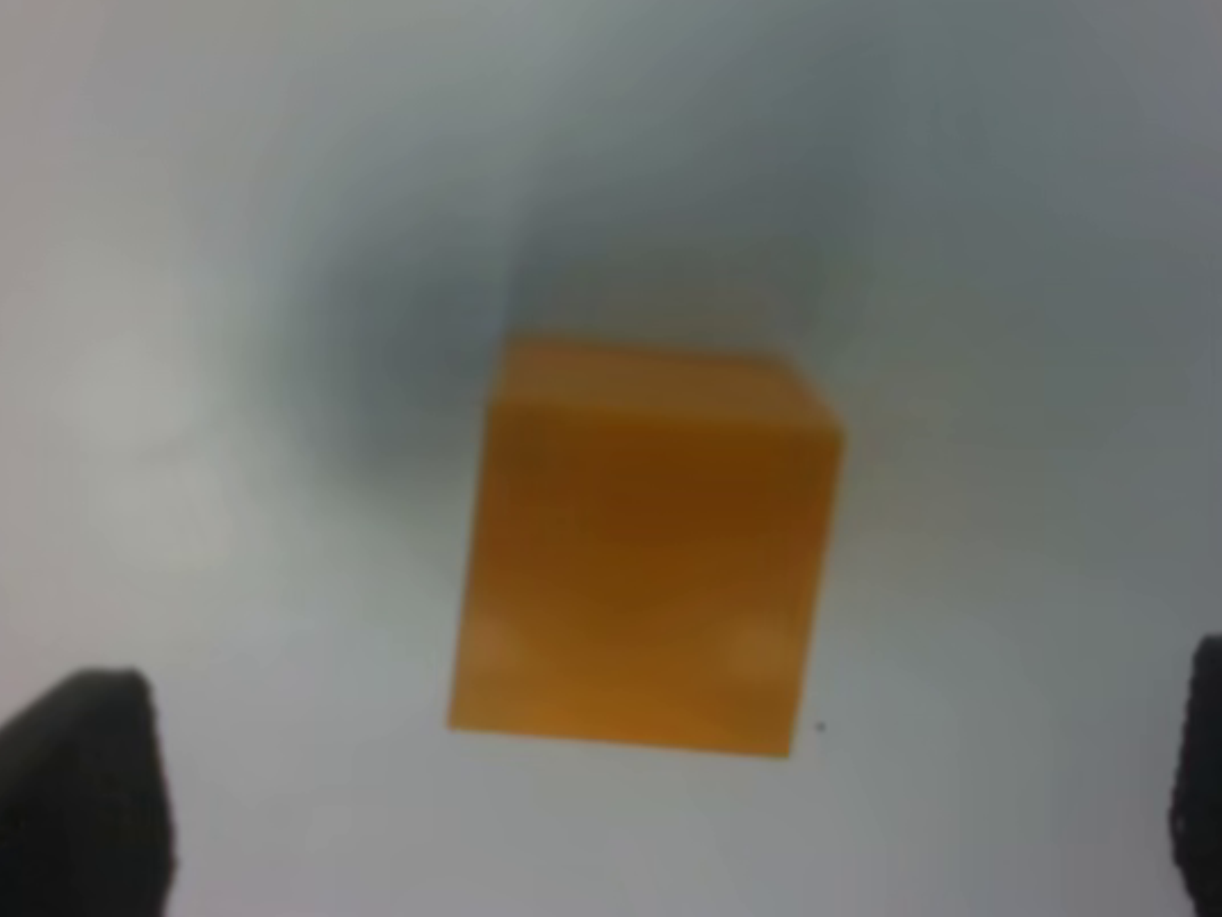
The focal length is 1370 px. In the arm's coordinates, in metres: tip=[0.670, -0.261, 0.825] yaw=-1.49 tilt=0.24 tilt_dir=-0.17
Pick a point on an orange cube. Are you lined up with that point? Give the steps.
Orange cube: at (650, 548)
Going straight down, the gripper lands at: (623, 601)
Gap right in the picture ≈ 0.004 m
Gap up in the picture ≈ 0.007 m
Picture right, in the arm's axes = (cos(yaw), sin(yaw)) = (cos(-1.49), sin(-1.49)) = (0.081, -0.997)
Picture up, in the arm's axes = (-sin(yaw), cos(yaw)) = (0.997, 0.081)
Move = gap right × picture right + gap up × picture up = 0.004 × (0.081, -0.997) + 0.007 × (0.997, 0.081) = (0.007, -0.003) m
Goal = tip + move = (0.670, -0.261) + (0.007, -0.003) = (0.677, -0.264) m
Length of the move = √(0.007² + (-0.003)²) = 0.008 m
Lined up (within 0.02 m)? 0.008 < 0.02, so yes
